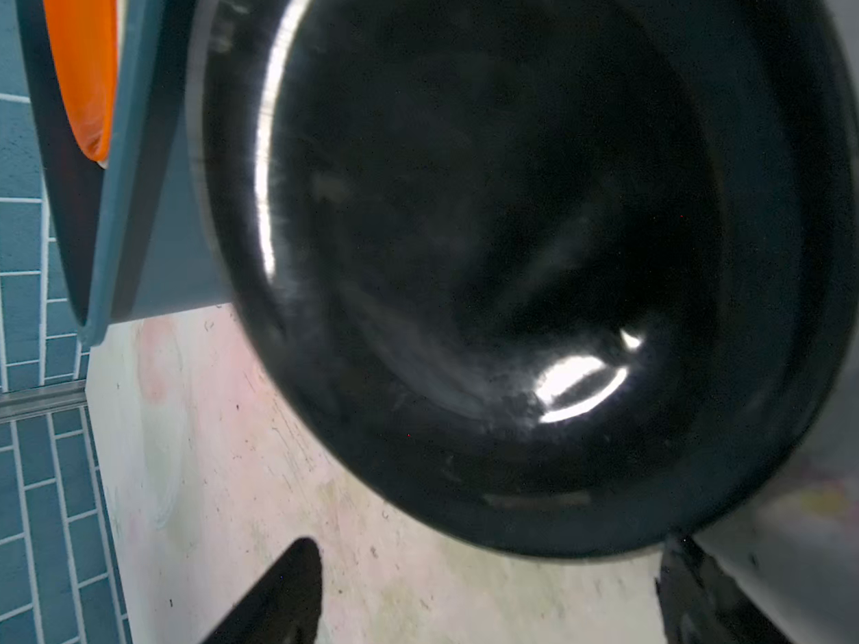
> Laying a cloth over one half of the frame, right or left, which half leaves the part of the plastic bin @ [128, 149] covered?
left
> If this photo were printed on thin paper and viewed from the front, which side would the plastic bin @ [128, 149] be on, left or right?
left
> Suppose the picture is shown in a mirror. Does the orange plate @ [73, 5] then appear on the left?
no
